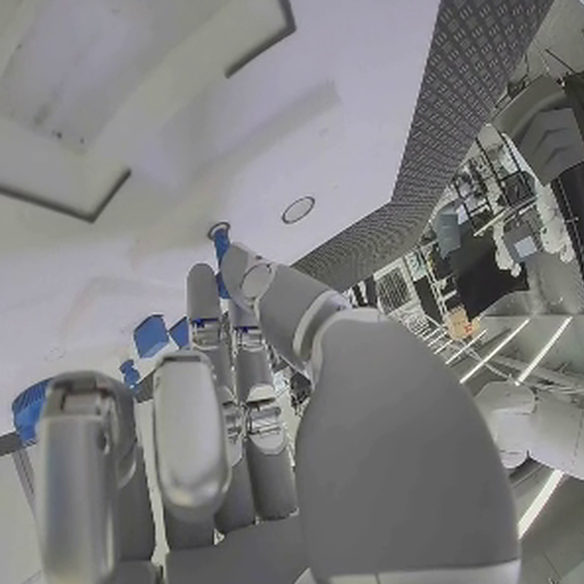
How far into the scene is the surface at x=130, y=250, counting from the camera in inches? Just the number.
4.1
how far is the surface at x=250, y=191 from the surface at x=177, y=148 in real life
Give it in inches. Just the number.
1.8
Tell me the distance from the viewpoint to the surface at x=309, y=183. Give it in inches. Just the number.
5.6
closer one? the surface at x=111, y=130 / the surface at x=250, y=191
surface at x=111, y=130
